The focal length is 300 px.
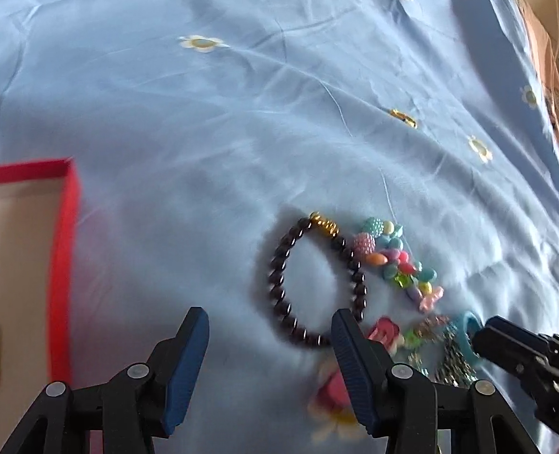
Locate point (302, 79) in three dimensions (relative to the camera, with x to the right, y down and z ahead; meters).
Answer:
(0.021, -0.127, 0.231)

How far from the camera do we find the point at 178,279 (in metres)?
0.137

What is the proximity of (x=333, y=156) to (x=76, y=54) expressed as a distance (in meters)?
0.259

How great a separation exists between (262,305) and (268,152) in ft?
0.316

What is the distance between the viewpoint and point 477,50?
38.6 cm

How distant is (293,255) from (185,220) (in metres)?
0.061

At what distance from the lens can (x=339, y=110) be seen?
0.223m

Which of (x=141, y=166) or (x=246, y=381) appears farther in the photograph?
(x=141, y=166)

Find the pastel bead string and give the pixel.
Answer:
(398, 263)

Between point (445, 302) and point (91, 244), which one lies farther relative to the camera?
point (445, 302)

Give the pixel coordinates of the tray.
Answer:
(63,260)

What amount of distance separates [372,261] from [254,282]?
0.229ft

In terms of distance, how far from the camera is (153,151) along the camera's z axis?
168 millimetres

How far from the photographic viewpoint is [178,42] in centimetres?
23.2

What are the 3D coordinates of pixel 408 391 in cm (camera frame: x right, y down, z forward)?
(3.5, 4.4, 6.5)

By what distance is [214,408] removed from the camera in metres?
0.109

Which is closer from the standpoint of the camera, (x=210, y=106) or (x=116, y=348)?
(x=116, y=348)

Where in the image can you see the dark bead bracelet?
(312, 280)

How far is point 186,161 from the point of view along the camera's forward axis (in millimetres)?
169

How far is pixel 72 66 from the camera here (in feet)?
0.615
